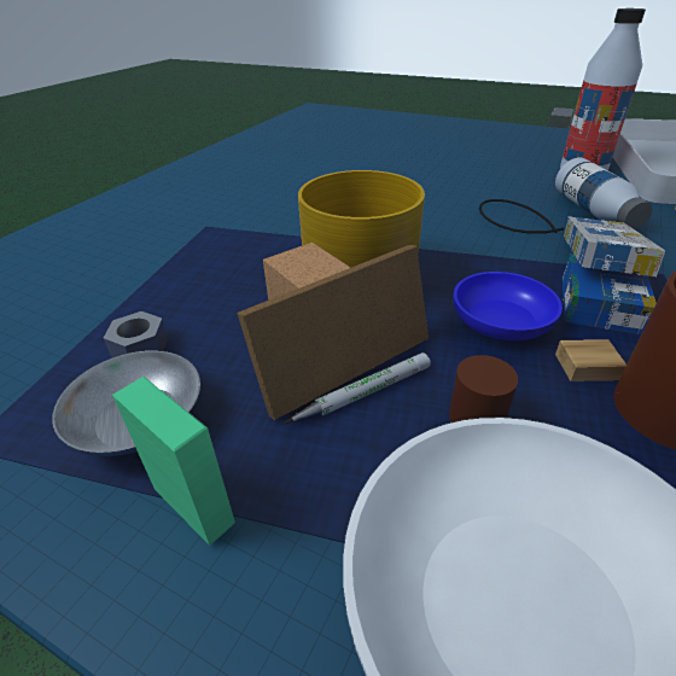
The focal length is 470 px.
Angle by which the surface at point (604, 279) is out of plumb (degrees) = 90
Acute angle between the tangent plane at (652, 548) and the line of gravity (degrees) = 50
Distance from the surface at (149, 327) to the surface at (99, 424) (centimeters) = 10
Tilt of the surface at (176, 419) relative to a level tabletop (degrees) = 0
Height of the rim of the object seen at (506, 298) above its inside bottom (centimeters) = 2
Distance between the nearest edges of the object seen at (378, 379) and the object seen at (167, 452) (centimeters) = 6
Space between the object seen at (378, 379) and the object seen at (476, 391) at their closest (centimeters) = 3
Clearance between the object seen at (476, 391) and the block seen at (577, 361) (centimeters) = 6
